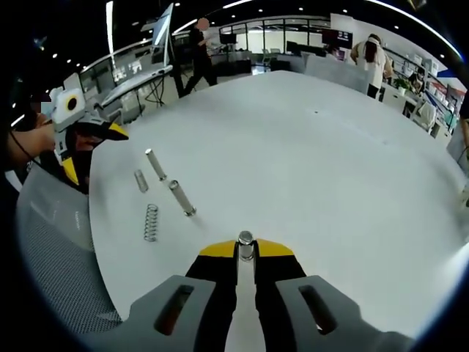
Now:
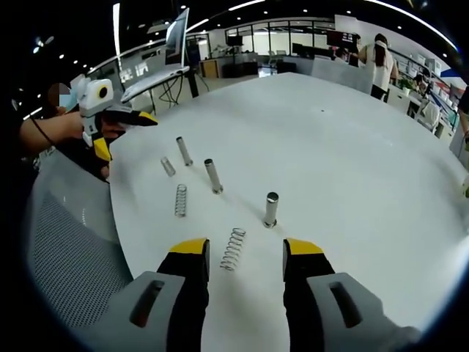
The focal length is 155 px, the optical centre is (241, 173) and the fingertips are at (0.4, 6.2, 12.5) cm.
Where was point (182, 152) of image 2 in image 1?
[154, 166]
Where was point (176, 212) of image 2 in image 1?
[145, 236]
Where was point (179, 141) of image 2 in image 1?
[150, 155]
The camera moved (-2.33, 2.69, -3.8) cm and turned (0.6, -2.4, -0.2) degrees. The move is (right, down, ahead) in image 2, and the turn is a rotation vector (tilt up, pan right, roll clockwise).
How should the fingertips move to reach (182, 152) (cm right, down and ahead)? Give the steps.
Same point in image 1: (154, 166)
Lens distortion: too large to triangulate
Depth by eye ≈ 26.0 cm
Right of the camera ≈ -10.4 cm
Down from the camera ≈ -3.7 cm
Offset = (right, down, depth) - fingertips = (-10.4, -3.7, 26.0) - (0.4, 6.2, 12.5) = (-10.8, -9.9, 13.5) cm
Between the fingers? no
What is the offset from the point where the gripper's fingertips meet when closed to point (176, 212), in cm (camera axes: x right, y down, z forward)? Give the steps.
Same point in image 1: (145, 236)
Lens distortion: too large to triangulate
Depth by eye ≈ 20.4 cm
Right of the camera ≈ -9.3 cm
Down from the camera ≈ 5.6 cm
Offset = (right, down, depth) - fingertips = (-9.3, 5.6, 20.4) - (0.4, 6.2, 12.5) = (-9.7, -0.6, 7.9) cm
Between the fingers? no
